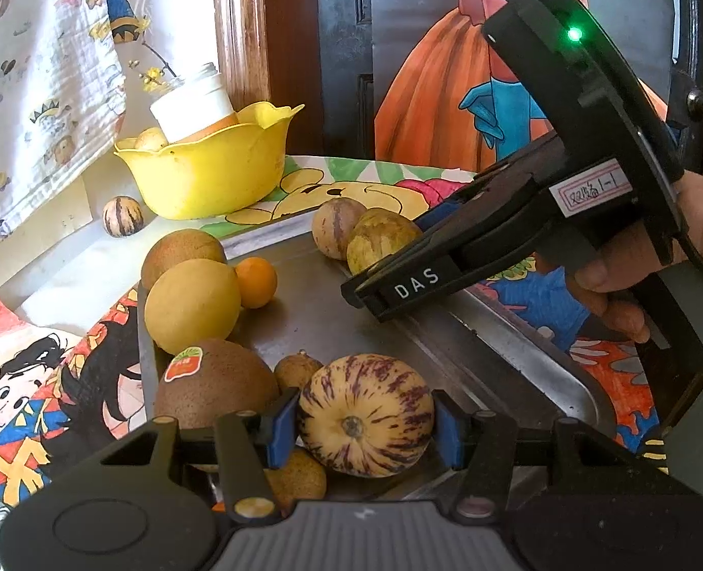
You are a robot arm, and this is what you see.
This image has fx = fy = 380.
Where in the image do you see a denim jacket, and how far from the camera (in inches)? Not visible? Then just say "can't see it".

can't see it

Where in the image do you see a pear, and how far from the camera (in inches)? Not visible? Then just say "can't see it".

[383, 243], 8.5 inches

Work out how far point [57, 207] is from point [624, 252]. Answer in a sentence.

The actual distance between point [57, 207] and point [624, 252] is close to 18.6 inches.

